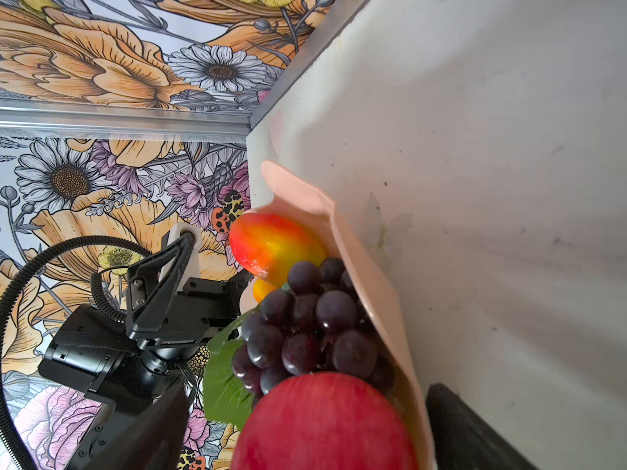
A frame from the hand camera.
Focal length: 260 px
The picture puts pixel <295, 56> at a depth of 30.8 cm.
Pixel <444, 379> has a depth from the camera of 13.4 cm.
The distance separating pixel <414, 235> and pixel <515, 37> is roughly 8.3 cm.
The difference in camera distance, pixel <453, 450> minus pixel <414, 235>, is -7.2 cm.
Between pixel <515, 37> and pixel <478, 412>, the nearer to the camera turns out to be pixel <515, 37>.
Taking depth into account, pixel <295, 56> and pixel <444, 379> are 32.4 cm apart.
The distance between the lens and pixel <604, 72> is 7.9 cm.
